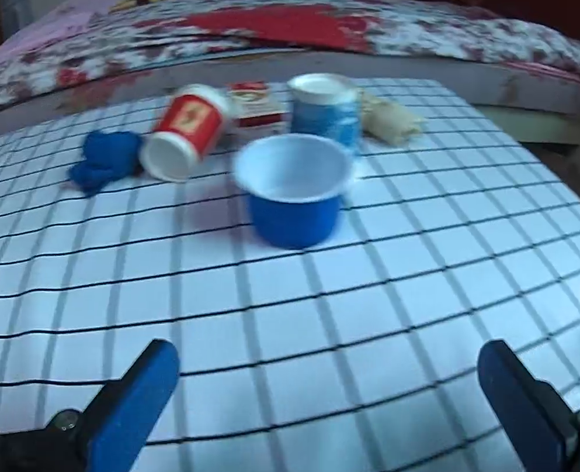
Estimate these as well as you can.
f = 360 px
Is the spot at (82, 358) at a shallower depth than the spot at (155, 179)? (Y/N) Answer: Y
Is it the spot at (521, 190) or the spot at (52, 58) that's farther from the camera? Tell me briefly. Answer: The spot at (52, 58), by depth.
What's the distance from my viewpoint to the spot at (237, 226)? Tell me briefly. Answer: That's 0.270 m.
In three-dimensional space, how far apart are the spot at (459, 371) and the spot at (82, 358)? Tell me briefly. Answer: I'd say 0.224 m.
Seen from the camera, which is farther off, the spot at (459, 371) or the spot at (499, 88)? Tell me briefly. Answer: I'd go with the spot at (499, 88).
